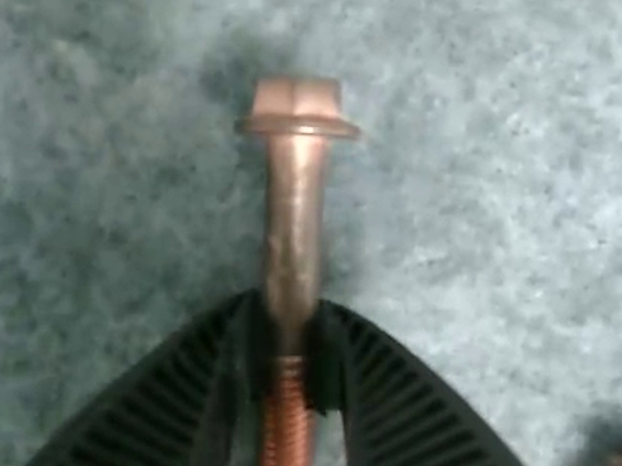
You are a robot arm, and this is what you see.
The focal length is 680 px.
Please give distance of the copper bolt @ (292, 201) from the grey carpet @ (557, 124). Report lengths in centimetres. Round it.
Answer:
About 7 cm.
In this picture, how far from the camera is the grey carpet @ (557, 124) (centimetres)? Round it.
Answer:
It's roughly 14 cm from the lens.
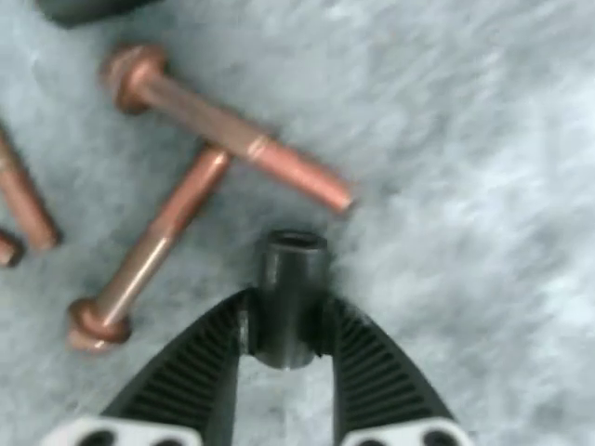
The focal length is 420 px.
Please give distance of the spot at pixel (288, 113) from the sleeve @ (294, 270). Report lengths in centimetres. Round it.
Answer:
About 4 cm.
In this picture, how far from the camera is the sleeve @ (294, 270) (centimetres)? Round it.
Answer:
It's roughly 11 cm from the lens.
